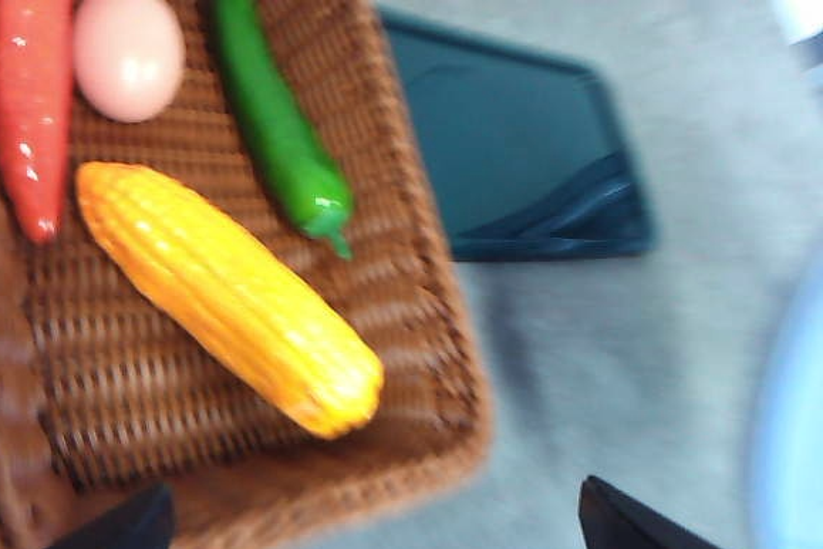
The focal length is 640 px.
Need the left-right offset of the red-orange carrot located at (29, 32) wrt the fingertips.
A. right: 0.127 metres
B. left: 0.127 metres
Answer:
B
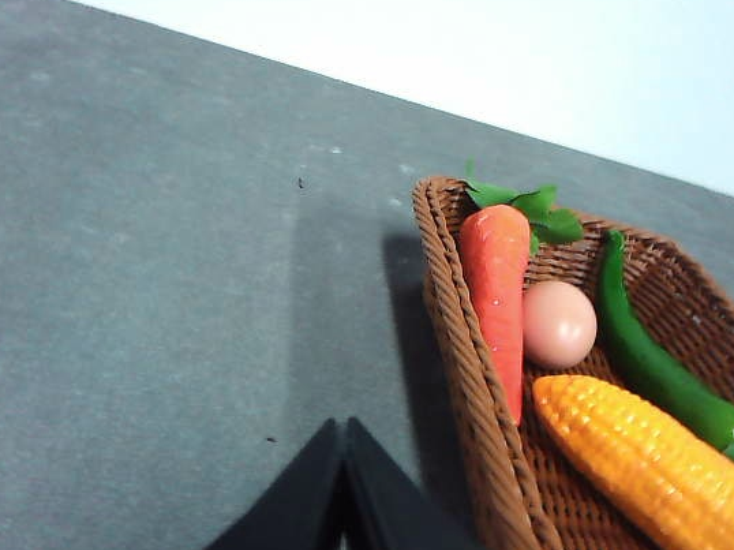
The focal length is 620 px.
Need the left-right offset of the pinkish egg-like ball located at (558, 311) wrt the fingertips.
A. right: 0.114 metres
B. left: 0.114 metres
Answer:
A
